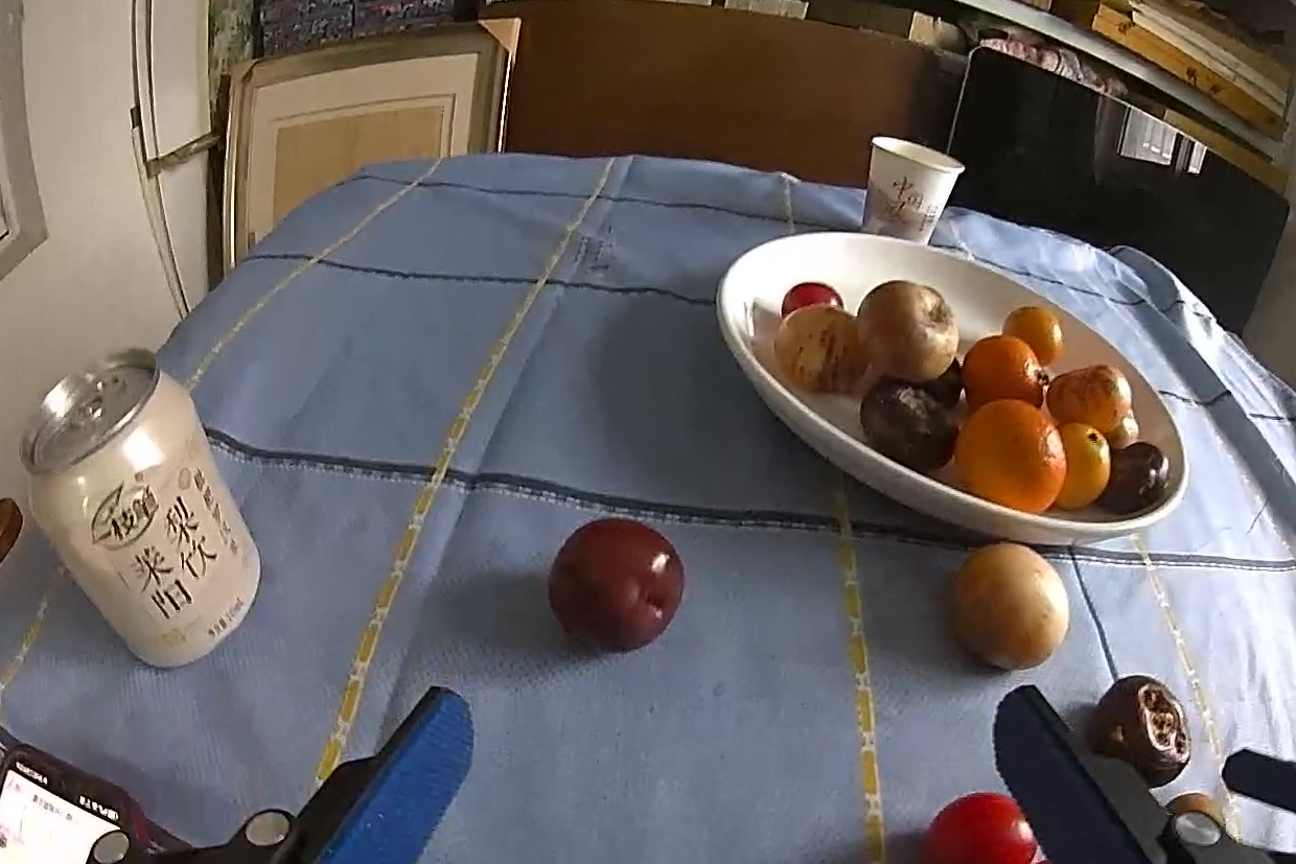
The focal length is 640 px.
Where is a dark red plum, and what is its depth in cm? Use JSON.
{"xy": [616, 586], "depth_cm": 17.7}
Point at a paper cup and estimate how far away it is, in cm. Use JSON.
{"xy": [910, 186], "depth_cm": 41.3}
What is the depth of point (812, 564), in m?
0.231
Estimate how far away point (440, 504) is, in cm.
22.3
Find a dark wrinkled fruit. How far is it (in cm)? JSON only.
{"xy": [1143, 729], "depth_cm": 17.5}
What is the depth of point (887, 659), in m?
0.207
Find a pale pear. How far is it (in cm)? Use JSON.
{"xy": [1010, 604], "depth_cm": 19.6}
